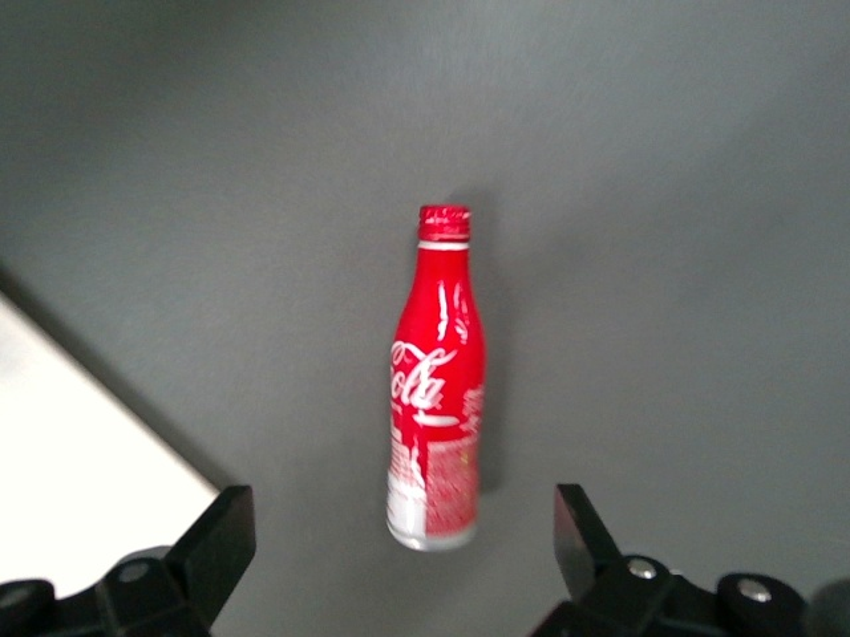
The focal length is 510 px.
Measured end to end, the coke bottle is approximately 17.7cm.
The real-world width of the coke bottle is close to 4.7cm.
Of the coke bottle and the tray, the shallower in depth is the coke bottle.
